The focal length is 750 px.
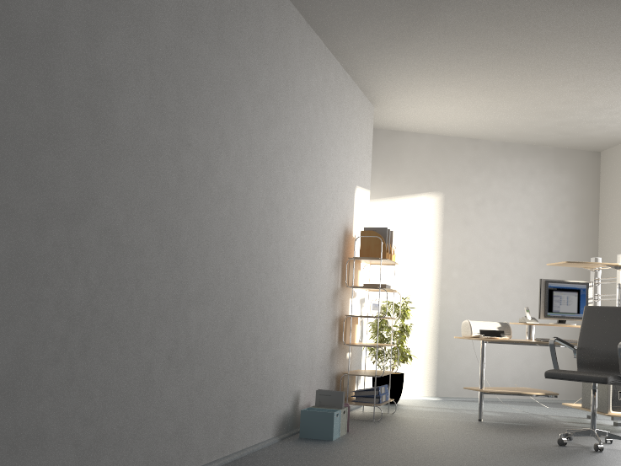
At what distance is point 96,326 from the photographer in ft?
10.1

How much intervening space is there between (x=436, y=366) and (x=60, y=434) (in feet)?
19.4

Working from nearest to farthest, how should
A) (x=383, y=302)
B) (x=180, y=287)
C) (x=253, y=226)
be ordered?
(x=180, y=287) < (x=253, y=226) < (x=383, y=302)

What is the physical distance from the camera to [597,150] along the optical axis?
8.75 m

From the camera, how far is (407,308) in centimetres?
779

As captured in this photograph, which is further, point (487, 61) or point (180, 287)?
point (487, 61)

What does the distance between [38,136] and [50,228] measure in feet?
1.09

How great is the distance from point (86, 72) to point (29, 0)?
0.37m

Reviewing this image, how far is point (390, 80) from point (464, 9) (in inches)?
64.8

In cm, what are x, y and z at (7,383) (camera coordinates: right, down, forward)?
(-103, 51, 259)

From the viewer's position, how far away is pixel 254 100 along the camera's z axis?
15.1ft

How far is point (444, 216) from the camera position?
8.42 meters

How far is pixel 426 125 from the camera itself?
8.13 m

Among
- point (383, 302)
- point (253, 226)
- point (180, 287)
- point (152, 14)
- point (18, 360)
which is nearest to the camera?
point (18, 360)

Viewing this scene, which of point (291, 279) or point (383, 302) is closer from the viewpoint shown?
point (291, 279)

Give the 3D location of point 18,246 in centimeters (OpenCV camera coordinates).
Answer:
(-100, 5, 264)

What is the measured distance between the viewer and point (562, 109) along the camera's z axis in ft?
23.8

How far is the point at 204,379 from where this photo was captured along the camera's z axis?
4006 mm

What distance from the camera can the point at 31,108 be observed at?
2702mm

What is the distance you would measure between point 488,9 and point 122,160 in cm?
298

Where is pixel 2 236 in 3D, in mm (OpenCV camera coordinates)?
(-1024, 13, 2567)

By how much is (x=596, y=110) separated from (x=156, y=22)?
5.09m
